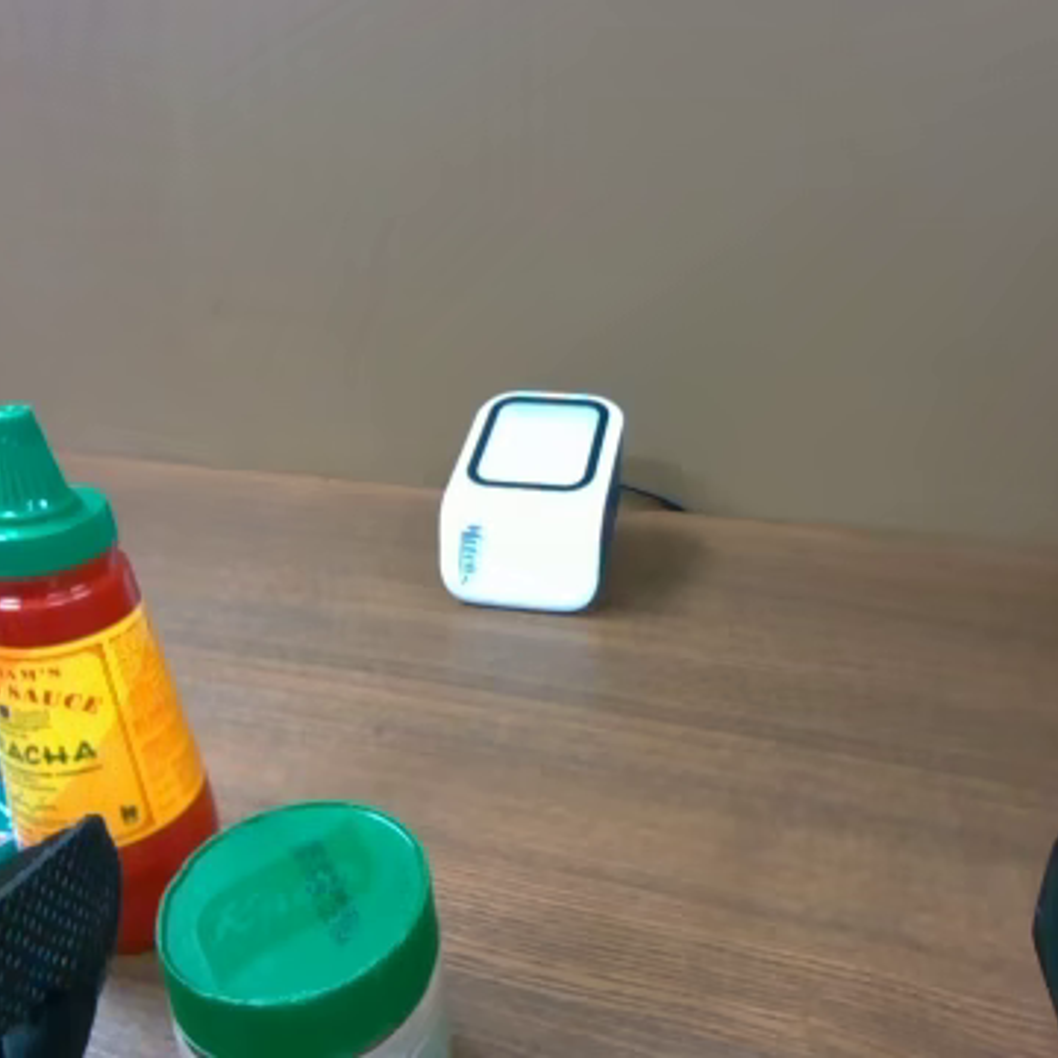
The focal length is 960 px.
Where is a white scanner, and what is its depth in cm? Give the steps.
Location: (533, 495)
Edges: (446, 492), (616, 507)
Size in the image = √((616 - 446)² + (507 - 492)²) = 171 px
Actual size ≈ 9.4 cm
Distance = focal length × actual size / size in the image = 960 × 9.4 / 171 = 52.8 cm
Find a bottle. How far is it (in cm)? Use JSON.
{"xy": [101, 753], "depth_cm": 28.4}
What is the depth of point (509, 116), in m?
0.57
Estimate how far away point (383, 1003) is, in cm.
21.4
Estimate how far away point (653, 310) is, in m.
0.60
